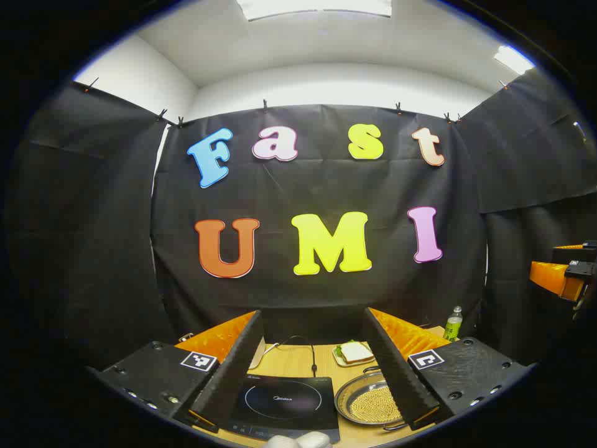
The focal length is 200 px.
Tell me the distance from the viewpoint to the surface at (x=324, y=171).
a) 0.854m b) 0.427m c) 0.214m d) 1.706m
a
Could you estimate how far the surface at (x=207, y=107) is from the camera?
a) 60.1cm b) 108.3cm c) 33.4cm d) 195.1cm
b
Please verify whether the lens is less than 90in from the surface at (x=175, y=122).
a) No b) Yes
b
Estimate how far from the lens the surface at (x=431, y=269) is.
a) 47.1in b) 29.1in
b
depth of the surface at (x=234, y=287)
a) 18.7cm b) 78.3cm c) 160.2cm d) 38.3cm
b
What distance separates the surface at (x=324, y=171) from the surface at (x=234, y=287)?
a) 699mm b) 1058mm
a
